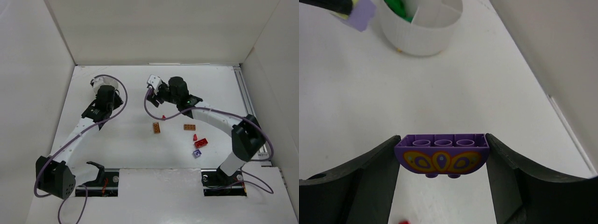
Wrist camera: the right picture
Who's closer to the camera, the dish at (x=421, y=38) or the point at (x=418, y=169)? The point at (x=418, y=169)
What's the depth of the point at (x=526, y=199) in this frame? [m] Approx. 0.067 m
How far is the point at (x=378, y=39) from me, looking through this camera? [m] Approx. 0.385 m
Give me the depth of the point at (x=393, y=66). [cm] Approx. 37.4 cm
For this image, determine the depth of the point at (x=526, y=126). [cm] Approx. 42.5 cm
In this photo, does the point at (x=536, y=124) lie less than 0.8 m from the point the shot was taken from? Yes
